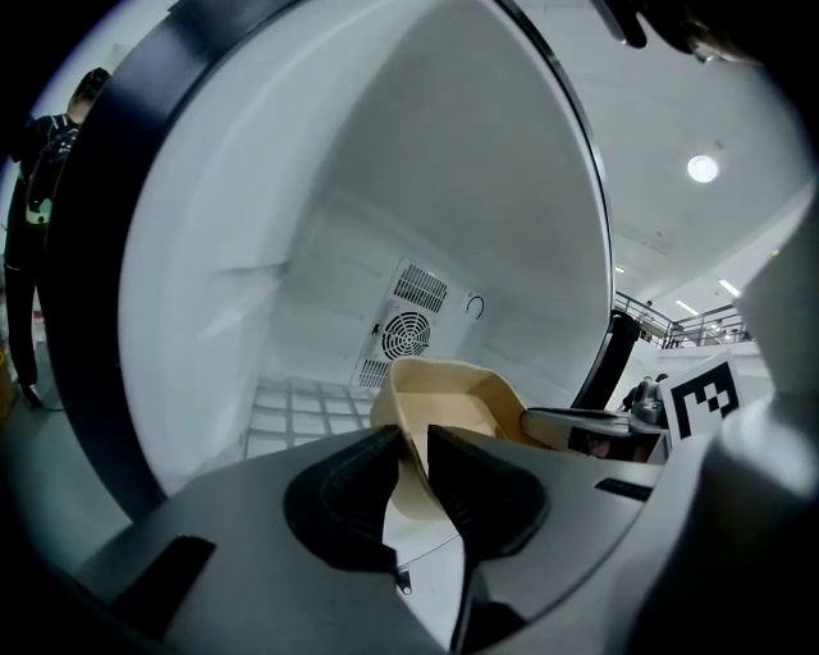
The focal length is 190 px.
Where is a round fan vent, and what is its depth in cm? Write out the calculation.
Location: (405, 338)
Opposite edges: (383, 338), (429, 331)
Apparent span = sqrt((429 - 383)^2 + (338 - 331)^2) = 47 px
Real span ≈ 7.2 cm
Depth = focal length * real span / apparent span = 190 * 7.2 / 47 = 29.1 cm
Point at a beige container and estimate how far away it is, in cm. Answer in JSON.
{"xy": [422, 394], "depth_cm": 16.2}
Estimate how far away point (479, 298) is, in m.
0.34
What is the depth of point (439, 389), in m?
0.17
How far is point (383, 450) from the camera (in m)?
0.08
